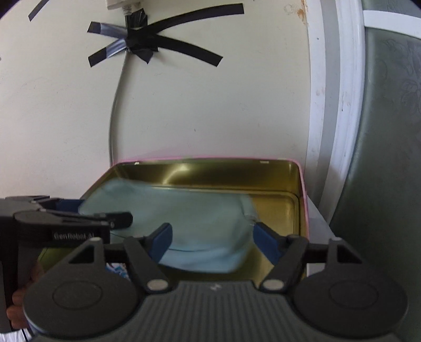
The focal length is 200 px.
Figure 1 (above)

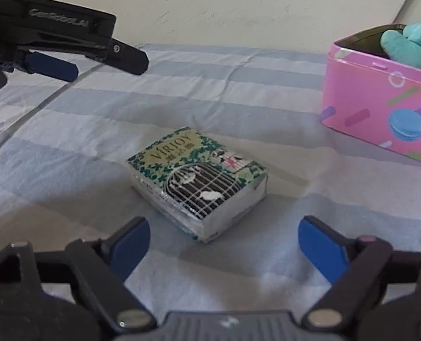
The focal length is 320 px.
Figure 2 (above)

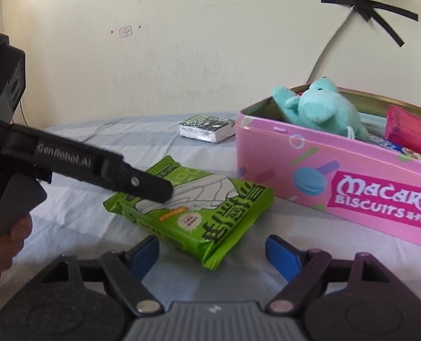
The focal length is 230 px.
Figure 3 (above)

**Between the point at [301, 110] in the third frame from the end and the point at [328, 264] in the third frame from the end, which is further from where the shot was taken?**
point at [301, 110] in the third frame from the end

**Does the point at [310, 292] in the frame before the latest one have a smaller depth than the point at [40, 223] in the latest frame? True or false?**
True

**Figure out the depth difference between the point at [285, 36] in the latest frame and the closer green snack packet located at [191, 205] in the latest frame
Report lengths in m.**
0.194

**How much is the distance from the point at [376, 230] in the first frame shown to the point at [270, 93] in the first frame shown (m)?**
0.261

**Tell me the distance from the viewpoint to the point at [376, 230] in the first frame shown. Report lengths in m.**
0.198

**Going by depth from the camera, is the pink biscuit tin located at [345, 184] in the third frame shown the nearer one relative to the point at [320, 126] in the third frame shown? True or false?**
True

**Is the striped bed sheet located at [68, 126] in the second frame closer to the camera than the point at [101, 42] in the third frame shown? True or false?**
True

